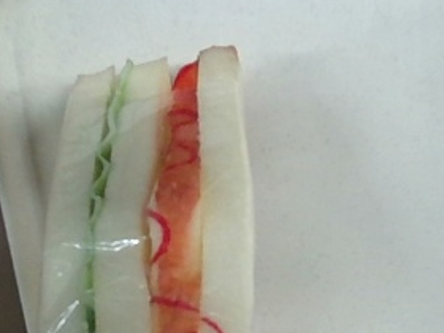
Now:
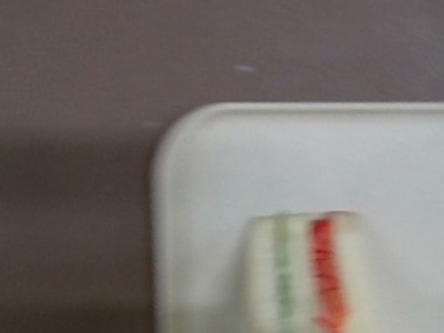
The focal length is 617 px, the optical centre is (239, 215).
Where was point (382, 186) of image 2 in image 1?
[308, 41]
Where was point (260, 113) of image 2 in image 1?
out of view
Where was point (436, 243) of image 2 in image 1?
[394, 117]
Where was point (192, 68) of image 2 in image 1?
out of view
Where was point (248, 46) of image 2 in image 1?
out of view
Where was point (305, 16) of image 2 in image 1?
out of view
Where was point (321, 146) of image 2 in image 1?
out of view
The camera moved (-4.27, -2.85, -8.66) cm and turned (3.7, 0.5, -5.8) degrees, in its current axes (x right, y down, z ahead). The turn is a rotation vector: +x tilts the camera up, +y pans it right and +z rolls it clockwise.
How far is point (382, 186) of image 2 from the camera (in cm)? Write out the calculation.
Match in image 1: (308, 41)
Lens distortion: small
With the camera's turn undone = (308, 41) rotated by (-3.7, -0.5, 5.8) degrees = (316, 91)
Disparity in y = 91 - 186 = -95 px
Pixels from centre = 91 - 215 = -124 px
Depth = (focal length × move down - pixels from centre × move ahead) / disparity = (617 × (-2.85) - (-124) × (-8.66)) / (-95) = (-1758.45 - 1073.84) / (-95) = -2832.29 / (-95) = 29.8 cm
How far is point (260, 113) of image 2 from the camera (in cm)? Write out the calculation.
Match in image 1: out of view, so can't triangulate
Estimated depth ≈ 28.8 cm
